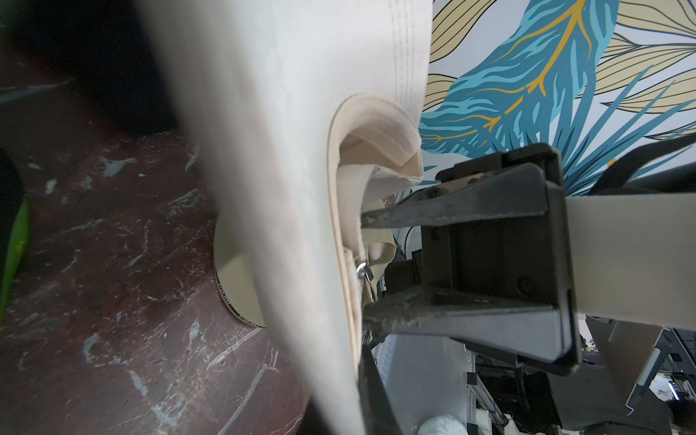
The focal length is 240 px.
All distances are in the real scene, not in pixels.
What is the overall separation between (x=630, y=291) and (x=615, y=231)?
0.022 metres

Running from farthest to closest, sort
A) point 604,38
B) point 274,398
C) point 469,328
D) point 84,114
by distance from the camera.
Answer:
point 604,38 → point 274,398 → point 84,114 → point 469,328

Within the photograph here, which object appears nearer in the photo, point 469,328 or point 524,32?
point 469,328

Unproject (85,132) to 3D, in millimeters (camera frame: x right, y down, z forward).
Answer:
(-201, -61, 186)

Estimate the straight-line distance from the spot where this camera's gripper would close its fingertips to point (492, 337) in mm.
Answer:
55

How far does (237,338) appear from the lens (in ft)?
0.785

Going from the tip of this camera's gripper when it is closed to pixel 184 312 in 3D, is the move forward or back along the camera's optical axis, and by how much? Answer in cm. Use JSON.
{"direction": "forward", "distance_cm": 11.5}

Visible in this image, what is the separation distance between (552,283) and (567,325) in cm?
1.8

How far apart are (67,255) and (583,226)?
30.2 cm

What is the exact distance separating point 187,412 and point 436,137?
62.8 centimetres

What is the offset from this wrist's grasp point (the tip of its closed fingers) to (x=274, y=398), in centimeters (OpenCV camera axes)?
(-7.7, 12.8, 15.9)

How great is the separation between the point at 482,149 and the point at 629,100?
23.9 centimetres

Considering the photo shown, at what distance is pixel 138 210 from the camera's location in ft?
0.662

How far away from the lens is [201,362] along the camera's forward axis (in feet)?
0.694

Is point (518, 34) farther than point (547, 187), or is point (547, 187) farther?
point (518, 34)

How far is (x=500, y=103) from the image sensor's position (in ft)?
1.684

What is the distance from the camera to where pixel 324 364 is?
0.202ft

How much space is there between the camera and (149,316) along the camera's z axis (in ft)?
0.629

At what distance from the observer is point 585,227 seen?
0.354ft

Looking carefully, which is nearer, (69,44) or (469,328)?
(469,328)

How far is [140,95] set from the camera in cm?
18.4

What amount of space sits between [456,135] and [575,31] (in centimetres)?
23.9

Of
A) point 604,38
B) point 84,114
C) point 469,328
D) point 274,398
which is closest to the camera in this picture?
point 469,328

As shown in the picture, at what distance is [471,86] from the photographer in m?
0.515

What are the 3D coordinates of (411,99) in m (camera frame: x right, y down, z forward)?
(0.030, -0.052, 0.116)

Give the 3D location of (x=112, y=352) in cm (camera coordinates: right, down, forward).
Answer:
(-16.7, 9.0, 17.2)

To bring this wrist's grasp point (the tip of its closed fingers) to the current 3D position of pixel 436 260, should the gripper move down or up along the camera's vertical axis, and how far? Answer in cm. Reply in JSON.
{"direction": "up", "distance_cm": 2.6}
